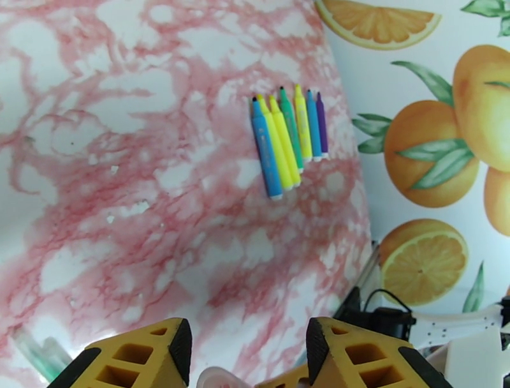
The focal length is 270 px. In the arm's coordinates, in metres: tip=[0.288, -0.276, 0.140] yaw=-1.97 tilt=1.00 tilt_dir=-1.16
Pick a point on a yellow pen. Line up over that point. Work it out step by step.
Yellow pen: at (278, 119)
Going straight down, the gripper lands at: (120, 282)
Offset right in the image ~ 0.178 m
Offset up in the image ~ 0.185 m
Image right, in the arm's axes = (cos(yaw), sin(yaw)) = (cos(-1.97), sin(-1.97)) = (-0.389, -0.921)
Image up, in the arm's axes = (-sin(yaw), cos(yaw)) = (0.921, -0.389)
Move = offset right * image right + offset up * image up = 0.178 * (-0.389, -0.921) + 0.185 * (0.921, -0.389) = (0.101, -0.236) m
Goal = tip + move = (0.288, -0.276) + (0.101, -0.236) = (0.389, -0.512) m
Length of the move = sqrt(0.101**2 + (-0.236)**2) = 0.257 m
Lined up already (within 0.02 m)? 0.257 >= 0.02, so no
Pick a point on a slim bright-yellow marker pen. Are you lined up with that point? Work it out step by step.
Slim bright-yellow marker pen: at (303, 129)
Going straight down, the gripper lands at: (120, 282)
Offset right in the image ~ 0.241 m
Offset up in the image ~ 0.193 m
Image right, in the arm's axes = (cos(yaw), sin(yaw)) = (cos(-1.97), sin(-1.97)) = (-0.389, -0.921)
Image up, in the arm's axes = (-sin(yaw), cos(yaw)) = (0.921, -0.389)
Move = offset right * image right + offset up * image up = 0.241 * (-0.389, -0.921) + 0.193 * (0.921, -0.389) = (0.084, -0.297) m
Goal = tip + move = (0.288, -0.276) + (0.084, -0.297) = (0.372, -0.573) m
Length of the move = sqrt(0.084**2 + (-0.297)**2) = 0.309 m
Lined up (within 0.02 m)? 0.309 >= 0.02, so no
